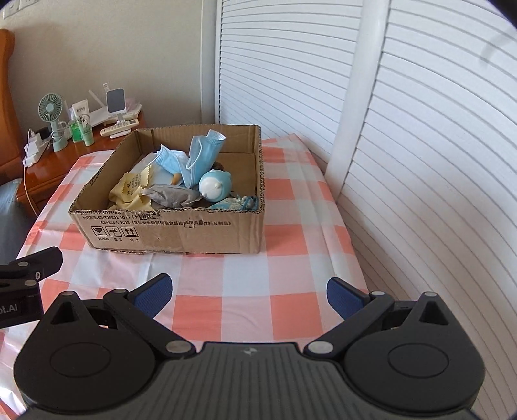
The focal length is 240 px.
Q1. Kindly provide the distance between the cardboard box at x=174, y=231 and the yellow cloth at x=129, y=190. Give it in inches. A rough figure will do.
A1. 6 inches

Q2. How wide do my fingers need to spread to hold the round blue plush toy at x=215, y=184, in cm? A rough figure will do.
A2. It measures about 5 centimetres.

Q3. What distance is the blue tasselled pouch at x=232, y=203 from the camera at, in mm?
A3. It's 324 millimetres away.

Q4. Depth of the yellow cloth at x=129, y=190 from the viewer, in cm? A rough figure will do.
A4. Roughly 35 centimetres from the viewpoint.

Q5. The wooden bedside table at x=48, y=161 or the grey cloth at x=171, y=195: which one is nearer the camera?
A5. The grey cloth is in front.

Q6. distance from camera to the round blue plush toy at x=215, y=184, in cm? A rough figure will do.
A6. That's 32 centimetres.

